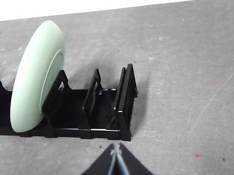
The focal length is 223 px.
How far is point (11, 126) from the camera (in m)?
0.433
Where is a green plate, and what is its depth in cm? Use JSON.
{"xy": [37, 74], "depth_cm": 31.1}
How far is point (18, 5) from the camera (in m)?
0.803
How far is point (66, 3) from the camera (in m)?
0.764
